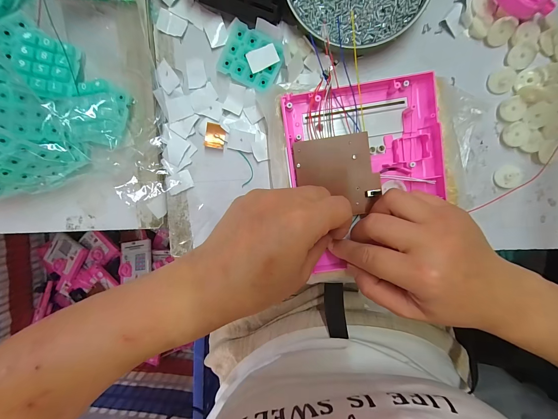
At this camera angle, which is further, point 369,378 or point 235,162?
point 235,162

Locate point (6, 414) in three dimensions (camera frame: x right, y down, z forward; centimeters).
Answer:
(-16.8, 12.6, 15.7)

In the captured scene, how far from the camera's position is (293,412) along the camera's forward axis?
0.602ft

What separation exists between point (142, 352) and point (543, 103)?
40.3cm

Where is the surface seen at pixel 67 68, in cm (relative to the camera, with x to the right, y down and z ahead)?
(-20.5, -13.7, 24.7)

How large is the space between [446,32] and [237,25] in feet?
0.676

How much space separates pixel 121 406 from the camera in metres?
0.495

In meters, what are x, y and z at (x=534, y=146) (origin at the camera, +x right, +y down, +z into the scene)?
(0.253, -0.062, 0.252)

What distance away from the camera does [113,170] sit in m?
0.263

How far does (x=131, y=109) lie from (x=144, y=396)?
1.867ft

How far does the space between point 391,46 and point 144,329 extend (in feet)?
1.069

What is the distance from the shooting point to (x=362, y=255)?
7.84 inches

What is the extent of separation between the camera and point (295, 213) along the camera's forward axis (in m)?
0.158

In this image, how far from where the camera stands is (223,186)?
278 mm

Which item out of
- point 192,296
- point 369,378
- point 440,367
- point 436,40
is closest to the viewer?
point 192,296

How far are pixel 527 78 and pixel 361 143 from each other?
179mm

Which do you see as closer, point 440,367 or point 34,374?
point 34,374

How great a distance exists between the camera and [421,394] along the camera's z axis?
0.609 ft

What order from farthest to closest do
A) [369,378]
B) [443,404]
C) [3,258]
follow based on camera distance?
[3,258] > [369,378] > [443,404]

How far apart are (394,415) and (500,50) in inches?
13.11

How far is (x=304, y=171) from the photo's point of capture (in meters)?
0.236

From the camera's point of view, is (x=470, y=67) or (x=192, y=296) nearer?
(x=192, y=296)

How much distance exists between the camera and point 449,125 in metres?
0.224
